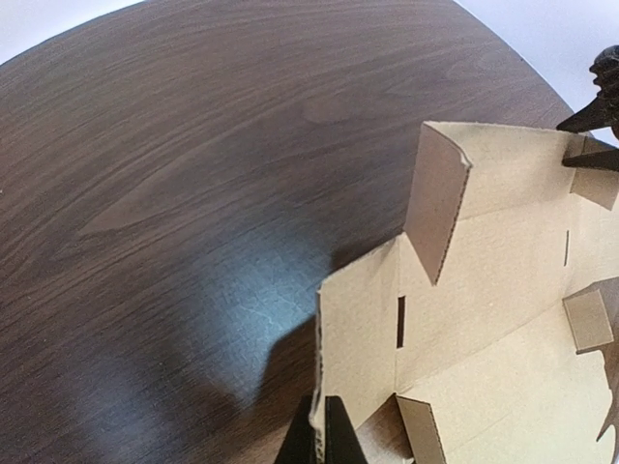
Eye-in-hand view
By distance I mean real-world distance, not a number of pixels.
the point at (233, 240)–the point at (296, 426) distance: 13 cm.
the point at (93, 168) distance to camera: 18 cm.
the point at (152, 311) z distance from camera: 16 cm.
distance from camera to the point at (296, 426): 7 cm.
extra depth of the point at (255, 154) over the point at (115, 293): 6 cm.
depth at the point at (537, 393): 18 cm.
